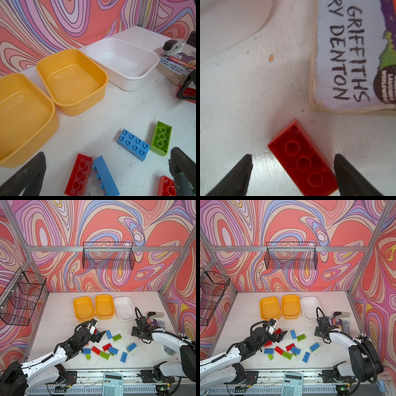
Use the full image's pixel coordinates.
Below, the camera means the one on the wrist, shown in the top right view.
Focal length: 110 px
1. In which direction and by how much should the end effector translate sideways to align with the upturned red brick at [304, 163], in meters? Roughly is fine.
right by 0.01 m
